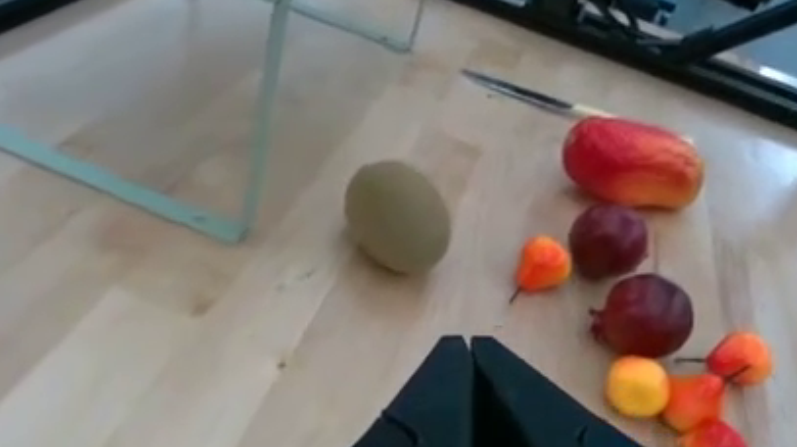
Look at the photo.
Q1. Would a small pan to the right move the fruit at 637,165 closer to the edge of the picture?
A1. no

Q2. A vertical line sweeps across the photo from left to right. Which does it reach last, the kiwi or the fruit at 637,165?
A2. the fruit

